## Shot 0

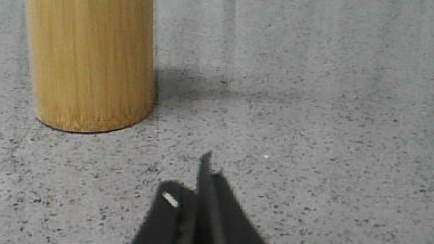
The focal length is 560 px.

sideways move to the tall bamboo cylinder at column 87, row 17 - 0.061 meters left.
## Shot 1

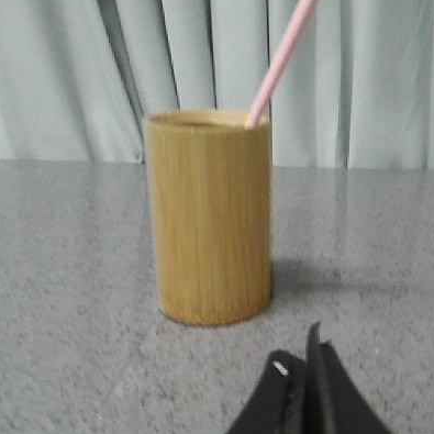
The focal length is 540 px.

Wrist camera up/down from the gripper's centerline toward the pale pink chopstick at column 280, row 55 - Up.
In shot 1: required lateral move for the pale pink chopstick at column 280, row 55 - Left.
